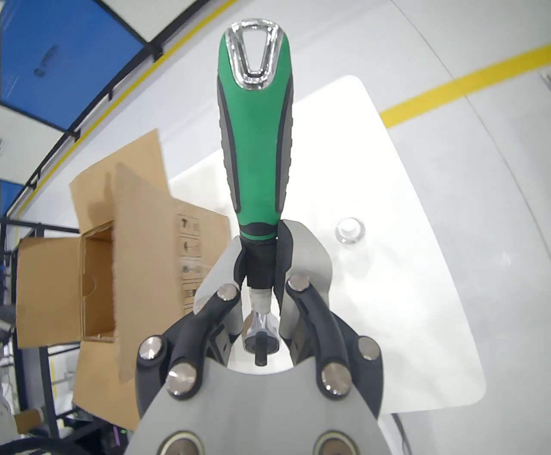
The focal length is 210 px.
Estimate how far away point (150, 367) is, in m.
0.062
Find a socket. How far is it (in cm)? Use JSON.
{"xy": [351, 229], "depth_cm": 27.4}
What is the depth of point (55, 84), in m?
1.711
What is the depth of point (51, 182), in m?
2.365
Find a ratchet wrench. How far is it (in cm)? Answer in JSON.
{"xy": [256, 142], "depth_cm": 7.8}
